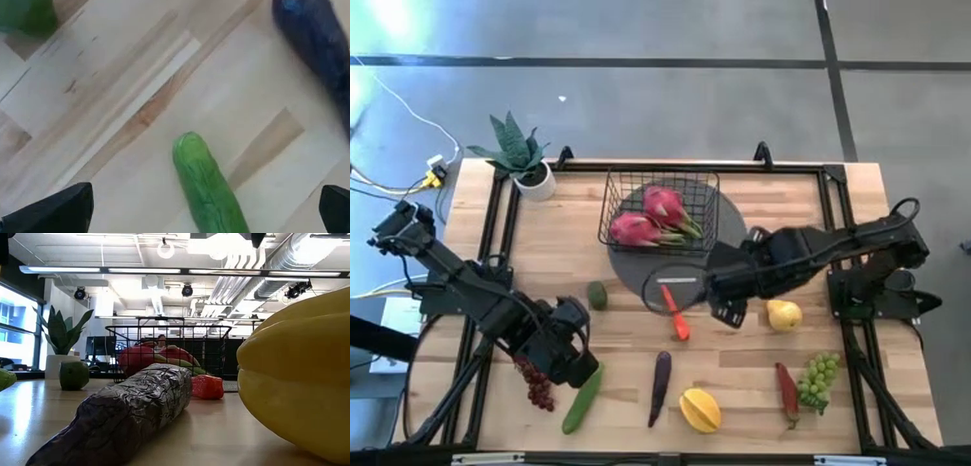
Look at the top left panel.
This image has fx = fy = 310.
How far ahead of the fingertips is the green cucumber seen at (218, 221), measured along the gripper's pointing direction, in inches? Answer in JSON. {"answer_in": 4.7}
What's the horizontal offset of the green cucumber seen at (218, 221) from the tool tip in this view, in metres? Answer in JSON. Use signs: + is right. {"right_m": 0.017}
